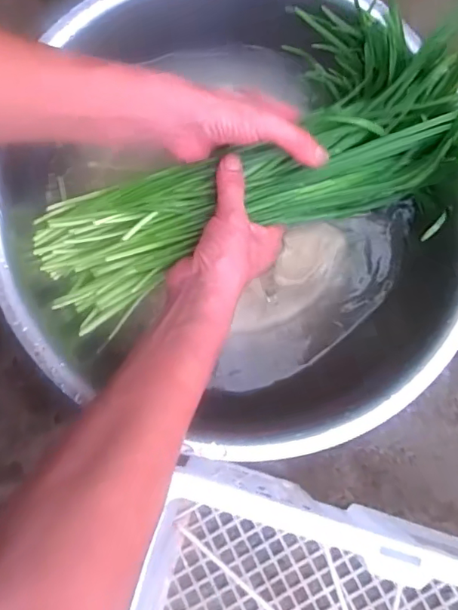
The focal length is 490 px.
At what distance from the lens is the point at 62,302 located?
411mm

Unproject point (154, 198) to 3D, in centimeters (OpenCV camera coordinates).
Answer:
(-6.5, -9.3, 40.9)

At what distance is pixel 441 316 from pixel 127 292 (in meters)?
0.255

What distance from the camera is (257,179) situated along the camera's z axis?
1.332ft

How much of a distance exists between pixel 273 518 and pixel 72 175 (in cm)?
33.4

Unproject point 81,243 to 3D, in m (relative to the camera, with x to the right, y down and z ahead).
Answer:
(-0.130, -0.056, 0.419)

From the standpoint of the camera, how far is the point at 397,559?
0.338m

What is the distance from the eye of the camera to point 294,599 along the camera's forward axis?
19.62 inches

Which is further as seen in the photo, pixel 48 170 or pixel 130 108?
pixel 48 170

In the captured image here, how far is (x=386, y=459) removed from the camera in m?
0.520

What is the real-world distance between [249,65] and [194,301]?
269mm

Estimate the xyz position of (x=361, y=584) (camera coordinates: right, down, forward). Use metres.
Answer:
(0.113, 0.238, 0.501)

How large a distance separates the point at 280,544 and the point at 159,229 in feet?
1.009

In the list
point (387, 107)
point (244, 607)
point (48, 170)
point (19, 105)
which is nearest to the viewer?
point (19, 105)

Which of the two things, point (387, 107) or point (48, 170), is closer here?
point (387, 107)

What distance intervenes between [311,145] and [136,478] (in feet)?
0.857

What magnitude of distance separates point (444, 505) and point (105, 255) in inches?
15.13

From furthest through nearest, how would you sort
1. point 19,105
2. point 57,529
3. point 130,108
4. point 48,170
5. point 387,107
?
point 48,170
point 387,107
point 130,108
point 19,105
point 57,529

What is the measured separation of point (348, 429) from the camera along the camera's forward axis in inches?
15.56

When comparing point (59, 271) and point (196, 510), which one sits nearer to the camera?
point (59, 271)

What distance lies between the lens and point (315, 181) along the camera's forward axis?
0.415 m

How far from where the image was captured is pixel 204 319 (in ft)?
1.118

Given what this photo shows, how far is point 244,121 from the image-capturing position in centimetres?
35.0
